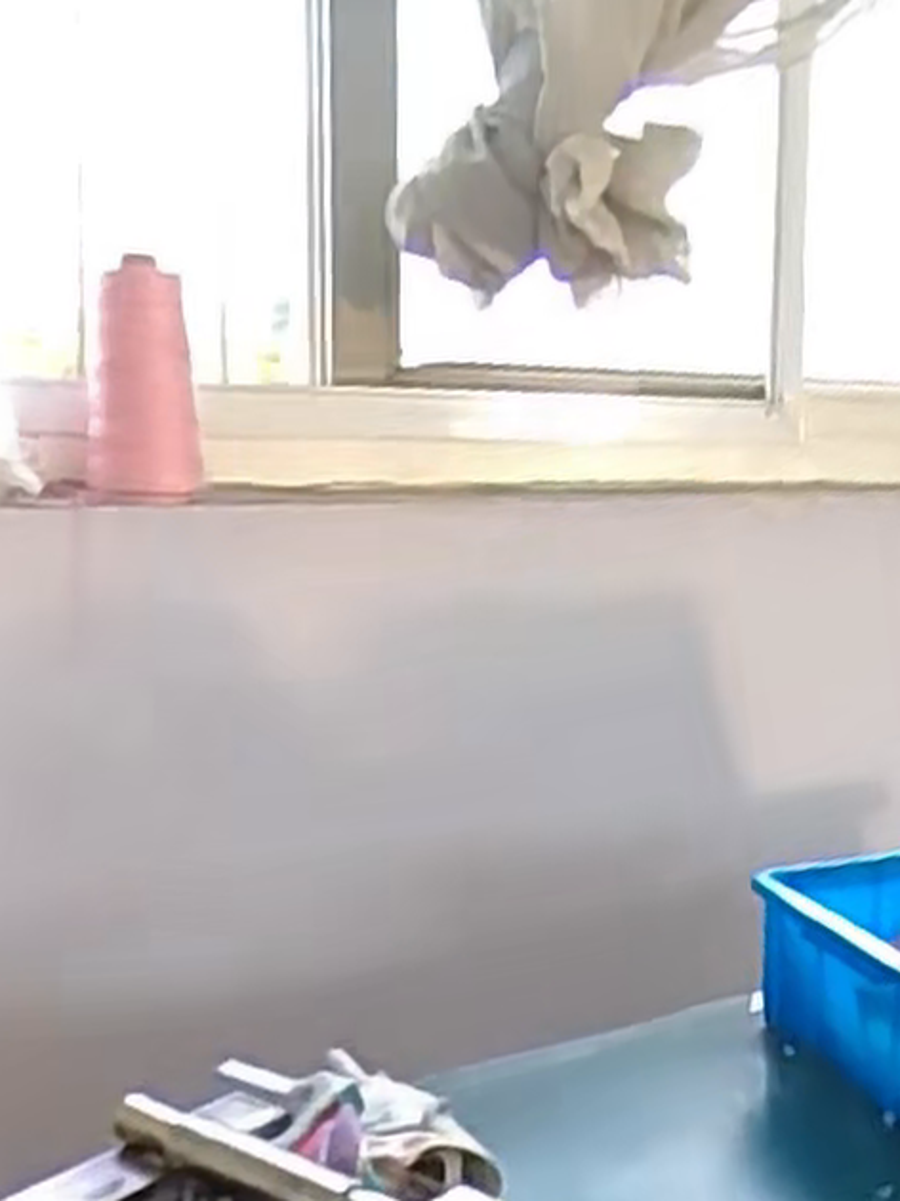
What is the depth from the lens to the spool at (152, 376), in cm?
100.6
